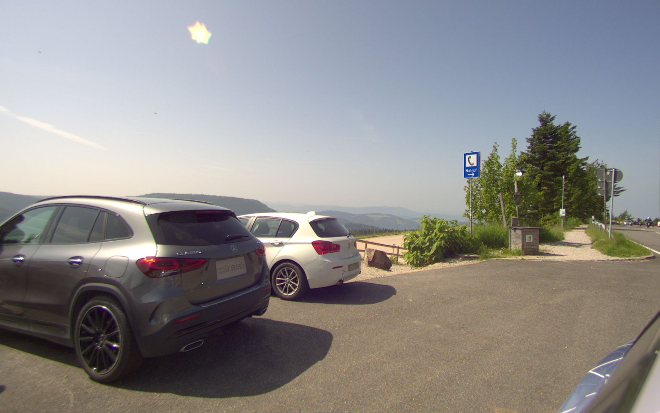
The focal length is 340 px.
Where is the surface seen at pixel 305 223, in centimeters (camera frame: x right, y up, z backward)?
(-35, -34, -579)

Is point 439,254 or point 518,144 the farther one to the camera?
point 518,144

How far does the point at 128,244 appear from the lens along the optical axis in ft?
10.0

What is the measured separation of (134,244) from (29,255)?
4.31ft

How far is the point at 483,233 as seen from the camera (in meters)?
13.2

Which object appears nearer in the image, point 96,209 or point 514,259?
point 96,209

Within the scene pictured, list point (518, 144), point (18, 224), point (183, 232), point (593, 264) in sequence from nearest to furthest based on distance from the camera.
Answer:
point (183, 232)
point (18, 224)
point (593, 264)
point (518, 144)

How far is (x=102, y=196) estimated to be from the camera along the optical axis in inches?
146

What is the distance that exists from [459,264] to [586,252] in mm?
5879

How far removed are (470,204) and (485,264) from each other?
8.49 m

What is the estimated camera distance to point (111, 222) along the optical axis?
10.5 feet

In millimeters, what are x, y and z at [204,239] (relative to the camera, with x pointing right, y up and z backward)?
(-1155, -334, -3255)

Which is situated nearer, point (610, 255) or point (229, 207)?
point (229, 207)

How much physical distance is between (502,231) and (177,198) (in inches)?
526

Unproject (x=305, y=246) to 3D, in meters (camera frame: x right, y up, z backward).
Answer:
(-0.33, -0.69, -5.57)

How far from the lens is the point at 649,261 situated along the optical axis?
9959 millimetres

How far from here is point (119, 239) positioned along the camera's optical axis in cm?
317

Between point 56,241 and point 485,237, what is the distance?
13307 mm

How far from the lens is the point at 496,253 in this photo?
35.2 feet

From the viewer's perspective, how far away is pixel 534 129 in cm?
3542

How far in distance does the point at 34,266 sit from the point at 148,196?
1210mm

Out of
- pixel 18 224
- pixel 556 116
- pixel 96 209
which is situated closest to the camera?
pixel 96 209

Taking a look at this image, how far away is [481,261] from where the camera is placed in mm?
9770
